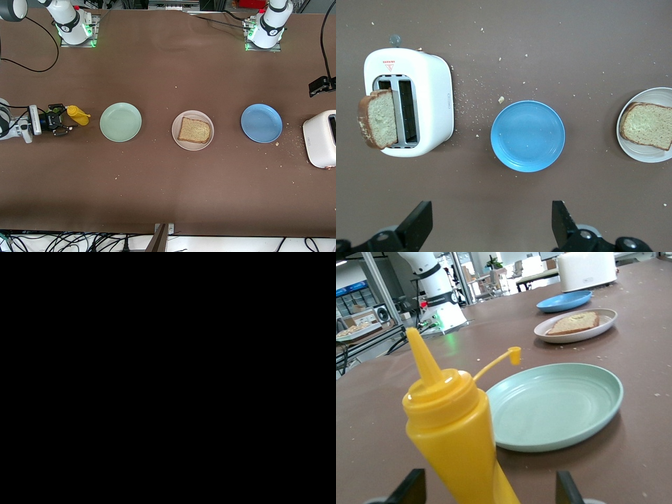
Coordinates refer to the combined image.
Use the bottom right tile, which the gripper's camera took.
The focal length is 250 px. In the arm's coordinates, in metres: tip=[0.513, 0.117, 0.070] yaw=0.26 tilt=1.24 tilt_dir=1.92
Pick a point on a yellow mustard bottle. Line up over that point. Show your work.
Yellow mustard bottle: at (461, 450)
Spot straight below the gripper: (492, 477)
Error right in the picture ≈ -0.002 m
Error up in the picture ≈ -0.021 m, ignoring height (the point only appears above the landing spot because of the viewpoint)
Picture right, in the arm's axes = (cos(yaw), sin(yaw)) = (cos(0.26), sin(0.26)) = (0.966, 0.257)
Picture up, in the arm's axes = (-sin(yaw), cos(yaw)) = (-0.257, 0.966)
Move = error right × picture right + error up × picture up = -0.002 × (0.966, 0.257) + (-0.021) × (-0.257, 0.966) = (0.003, -0.021) m
Goal = tip + move = (0.513, 0.117) + (0.003, -0.021) = (0.516, 0.096) m
Length of the move = √(0.003² + (-0.021)²) = 0.021 m
Lined up before the move (within 0.02 m)? 0.021 ≥ 0.02, so no
